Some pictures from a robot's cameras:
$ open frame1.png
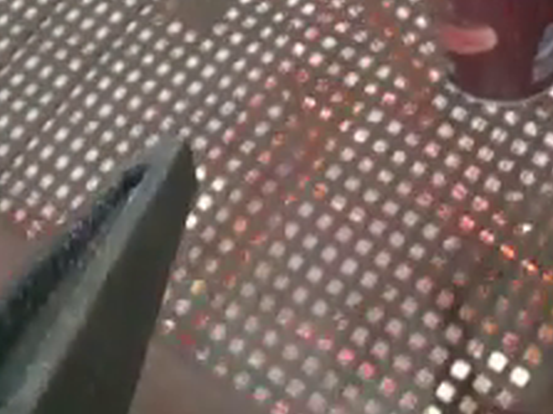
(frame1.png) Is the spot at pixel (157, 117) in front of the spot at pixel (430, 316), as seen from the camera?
No.
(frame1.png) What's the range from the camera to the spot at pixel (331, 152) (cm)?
38.9 centimeters.
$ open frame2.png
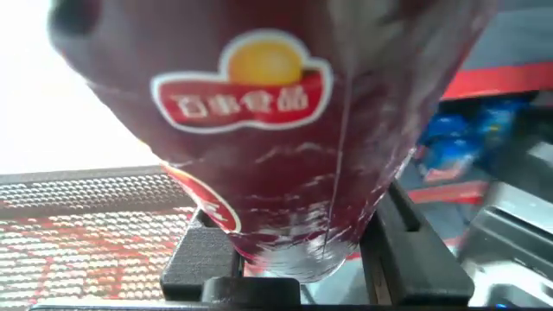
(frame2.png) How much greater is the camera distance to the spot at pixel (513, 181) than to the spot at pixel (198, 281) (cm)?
38.1 centimeters.
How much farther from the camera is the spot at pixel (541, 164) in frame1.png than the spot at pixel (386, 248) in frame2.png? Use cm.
28.7 centimeters.
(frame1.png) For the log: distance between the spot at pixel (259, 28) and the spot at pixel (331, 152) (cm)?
7.7 centimeters.
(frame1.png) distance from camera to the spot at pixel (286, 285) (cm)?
37.2 centimeters.
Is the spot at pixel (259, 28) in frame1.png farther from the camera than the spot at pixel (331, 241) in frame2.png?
Yes.
